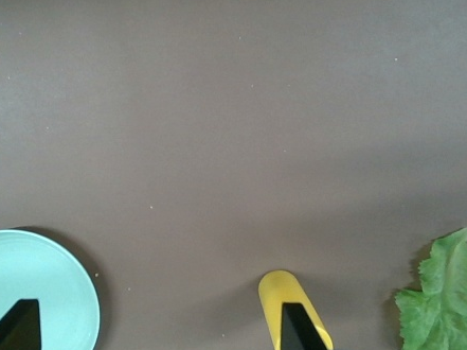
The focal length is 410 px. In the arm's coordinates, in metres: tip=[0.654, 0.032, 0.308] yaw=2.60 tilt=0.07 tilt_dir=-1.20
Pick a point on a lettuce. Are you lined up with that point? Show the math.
Lettuce: pixel (448, 303)
Going straight down, the gripper lands at: (195, 194)
Offset right in the image ≈ 0.286 m
Offset up in the image ≈ -0.126 m
Image right, in the arm's axes = (cos(yaw), sin(yaw)) = (cos(2.60), sin(2.60)) = (-0.857, 0.516)
Image up, in the arm's axes = (-sin(yaw), cos(yaw)) = (-0.516, -0.857)
Move = offset right × image right + offset up × image up = 0.286 × (-0.857, 0.516) + (-0.126) × (-0.516, -0.857) = (-0.180, 0.256) m
Target = tip + move = (0.654, 0.032) + (-0.180, 0.256) = (0.474, 0.288) m
Distance to move = √((-0.180)² + 0.256²) = 0.313 m
Lined up (within 0.02 m)? 0.313 ≥ 0.02, so no
